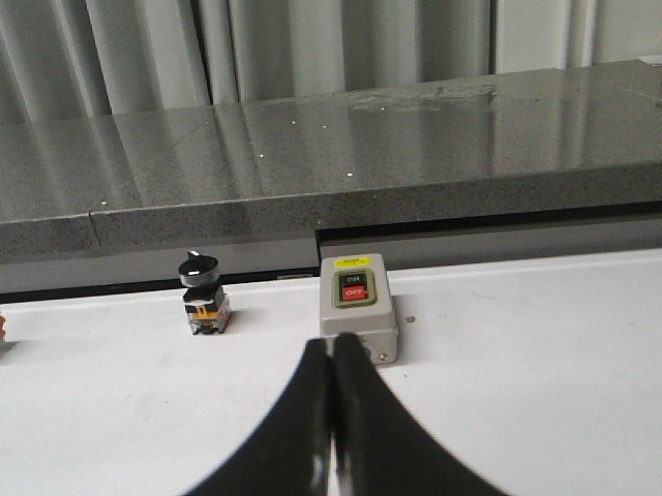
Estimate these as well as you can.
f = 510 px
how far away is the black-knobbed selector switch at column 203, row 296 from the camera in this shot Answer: 445 millimetres.
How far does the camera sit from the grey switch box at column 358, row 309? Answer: 386 millimetres.
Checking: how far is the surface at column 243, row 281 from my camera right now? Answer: 554 millimetres.
